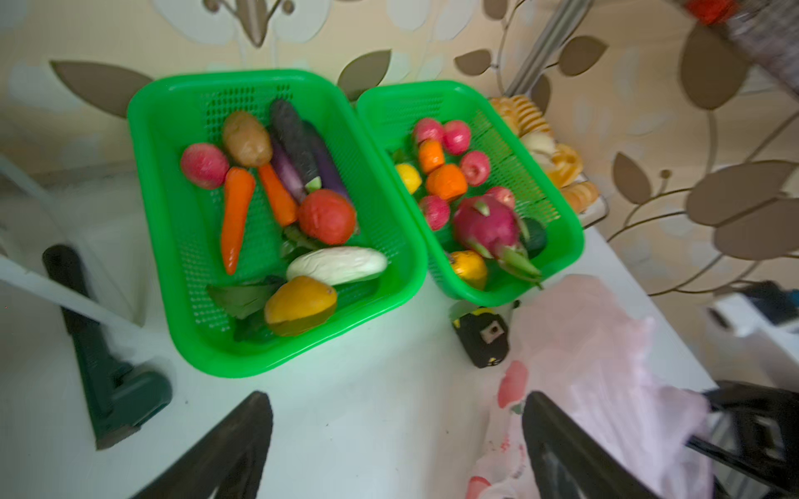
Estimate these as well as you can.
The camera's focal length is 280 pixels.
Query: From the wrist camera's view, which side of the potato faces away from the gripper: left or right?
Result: left
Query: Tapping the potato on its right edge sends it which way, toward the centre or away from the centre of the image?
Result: away from the centre
